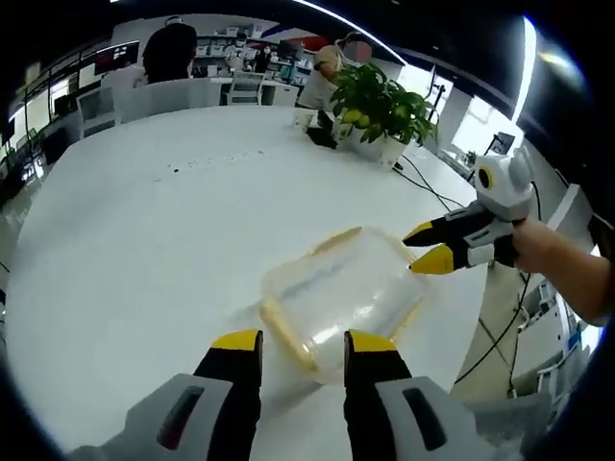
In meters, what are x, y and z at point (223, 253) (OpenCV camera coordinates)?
(-0.102, 0.019, 0.243)

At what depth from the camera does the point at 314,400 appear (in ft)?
0.497

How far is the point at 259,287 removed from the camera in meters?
0.226

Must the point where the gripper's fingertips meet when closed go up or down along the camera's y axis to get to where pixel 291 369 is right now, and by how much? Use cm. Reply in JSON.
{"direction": "down", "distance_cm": 7.9}

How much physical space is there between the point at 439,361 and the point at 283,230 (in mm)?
306

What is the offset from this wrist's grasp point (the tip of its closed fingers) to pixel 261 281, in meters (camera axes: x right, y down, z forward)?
(-0.046, 0.001, 0.106)

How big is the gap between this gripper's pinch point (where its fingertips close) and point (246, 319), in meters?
0.098

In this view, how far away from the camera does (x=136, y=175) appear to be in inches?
11.70

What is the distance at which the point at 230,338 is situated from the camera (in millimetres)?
90

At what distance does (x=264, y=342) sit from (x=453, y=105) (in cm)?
595.5

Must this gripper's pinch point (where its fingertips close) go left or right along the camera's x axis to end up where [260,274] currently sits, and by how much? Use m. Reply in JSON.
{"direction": "left", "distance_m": 0.049}

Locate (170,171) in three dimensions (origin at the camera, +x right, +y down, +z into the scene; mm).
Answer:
(-267, -133, 328)

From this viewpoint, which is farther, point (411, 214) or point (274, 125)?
point (274, 125)

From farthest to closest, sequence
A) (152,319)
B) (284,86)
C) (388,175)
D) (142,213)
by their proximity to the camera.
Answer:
(284,86)
(388,175)
(142,213)
(152,319)

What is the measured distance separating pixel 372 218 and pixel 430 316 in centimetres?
21.4

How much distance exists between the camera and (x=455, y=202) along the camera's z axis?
2.188 ft

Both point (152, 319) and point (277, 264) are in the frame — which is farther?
point (277, 264)

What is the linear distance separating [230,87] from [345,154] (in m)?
2.659

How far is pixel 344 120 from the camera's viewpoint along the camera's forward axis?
0.495 m

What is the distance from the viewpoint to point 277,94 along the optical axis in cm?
251.0

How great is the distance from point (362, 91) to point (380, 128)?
0.415ft

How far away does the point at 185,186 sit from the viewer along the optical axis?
0.308 metres

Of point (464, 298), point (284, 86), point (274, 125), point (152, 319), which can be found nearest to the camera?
point (152, 319)

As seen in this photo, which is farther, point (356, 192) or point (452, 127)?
point (452, 127)

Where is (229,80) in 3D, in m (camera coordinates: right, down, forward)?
(-1.022, -2.154, 2.018)

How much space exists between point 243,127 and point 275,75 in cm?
393.9

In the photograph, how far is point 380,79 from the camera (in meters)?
0.459
